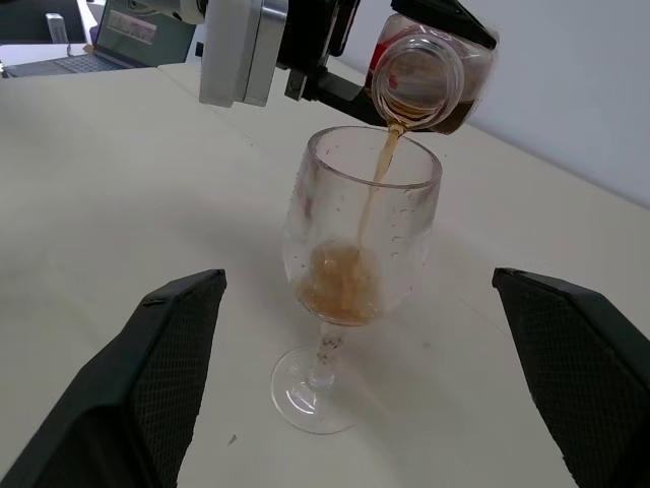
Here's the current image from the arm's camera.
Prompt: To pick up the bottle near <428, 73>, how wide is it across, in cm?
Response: 5.4 centimetres.

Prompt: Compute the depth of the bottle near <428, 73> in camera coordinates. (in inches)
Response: 6.8 inches.

